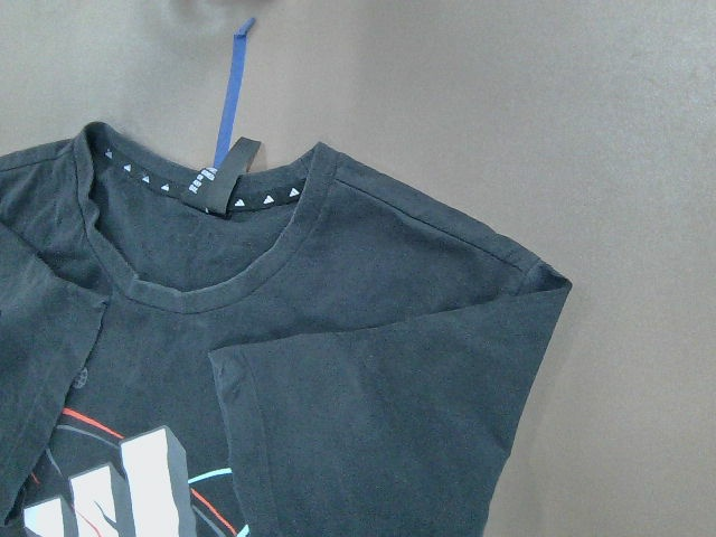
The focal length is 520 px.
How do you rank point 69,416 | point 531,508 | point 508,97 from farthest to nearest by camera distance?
point 69,416
point 508,97
point 531,508

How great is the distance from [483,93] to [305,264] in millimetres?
146

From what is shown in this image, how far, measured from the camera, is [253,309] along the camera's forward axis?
1.072 feet

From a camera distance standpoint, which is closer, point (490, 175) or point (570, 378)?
point (570, 378)

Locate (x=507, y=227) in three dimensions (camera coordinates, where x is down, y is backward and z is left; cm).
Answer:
(-2.2, -28.9, -8.2)

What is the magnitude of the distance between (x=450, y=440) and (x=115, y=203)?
27.9 cm

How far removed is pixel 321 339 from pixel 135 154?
0.20 m

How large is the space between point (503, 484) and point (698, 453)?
9.4 centimetres

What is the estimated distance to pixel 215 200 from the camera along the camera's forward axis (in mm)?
336

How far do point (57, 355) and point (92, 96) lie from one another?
0.20m

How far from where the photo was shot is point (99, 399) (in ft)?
1.18

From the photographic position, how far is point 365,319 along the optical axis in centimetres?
30.5

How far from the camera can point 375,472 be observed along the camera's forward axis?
284 millimetres

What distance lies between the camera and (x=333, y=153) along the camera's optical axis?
0.31 m

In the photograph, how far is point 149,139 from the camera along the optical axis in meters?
0.37

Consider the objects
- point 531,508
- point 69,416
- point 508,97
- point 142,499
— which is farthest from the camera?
point 69,416

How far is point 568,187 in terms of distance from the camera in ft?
0.92

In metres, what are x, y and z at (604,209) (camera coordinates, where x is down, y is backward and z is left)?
(-0.030, -0.274, -0.130)

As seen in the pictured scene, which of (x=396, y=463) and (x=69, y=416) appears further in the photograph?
(x=69, y=416)

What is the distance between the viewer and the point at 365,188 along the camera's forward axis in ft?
1.01

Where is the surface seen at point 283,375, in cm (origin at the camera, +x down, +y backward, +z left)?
(6.5, -31.1, 4.6)

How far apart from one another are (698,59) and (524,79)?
87 mm

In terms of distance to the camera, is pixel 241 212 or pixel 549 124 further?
pixel 241 212
